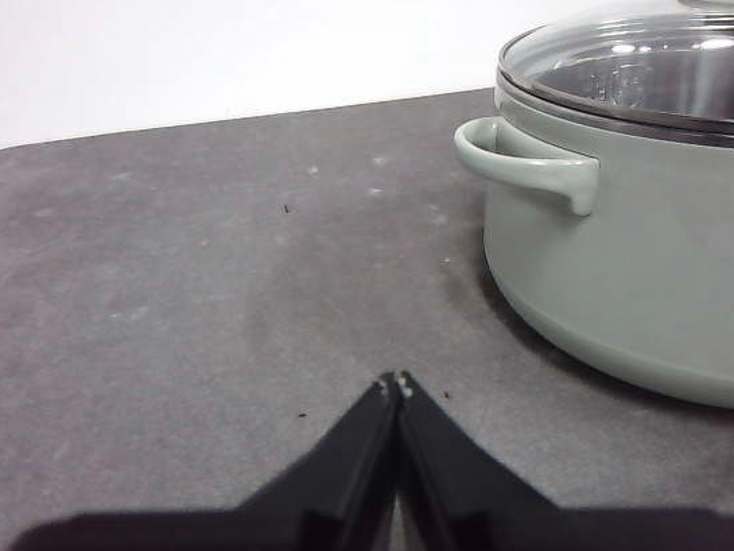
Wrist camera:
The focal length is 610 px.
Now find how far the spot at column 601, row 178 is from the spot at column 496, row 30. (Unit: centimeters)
About 59.2 centimeters apart.
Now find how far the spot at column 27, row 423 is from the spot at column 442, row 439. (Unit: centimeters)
About 29.0 centimeters apart.
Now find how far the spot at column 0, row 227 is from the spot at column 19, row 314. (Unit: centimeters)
About 16.2 centimeters apart.
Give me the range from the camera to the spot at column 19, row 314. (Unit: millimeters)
Somewhere near 407 millimeters.
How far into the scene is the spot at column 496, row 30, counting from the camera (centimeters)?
Roughly 76.0 centimeters.
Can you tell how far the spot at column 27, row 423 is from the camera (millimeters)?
I'd say 318 millimeters.
